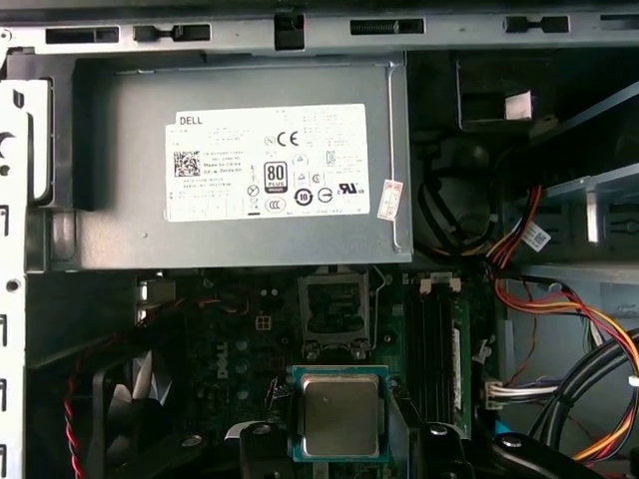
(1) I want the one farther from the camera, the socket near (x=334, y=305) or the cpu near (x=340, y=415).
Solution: The socket.
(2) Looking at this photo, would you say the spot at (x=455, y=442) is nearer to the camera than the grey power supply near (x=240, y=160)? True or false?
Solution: True.
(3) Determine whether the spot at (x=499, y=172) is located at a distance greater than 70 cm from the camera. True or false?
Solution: False.
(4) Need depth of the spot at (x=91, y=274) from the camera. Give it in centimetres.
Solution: 19.9 cm.
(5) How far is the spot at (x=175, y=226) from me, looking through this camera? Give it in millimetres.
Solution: 151 mm.
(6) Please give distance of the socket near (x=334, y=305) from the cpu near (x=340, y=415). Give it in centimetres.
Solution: 14.3 cm.
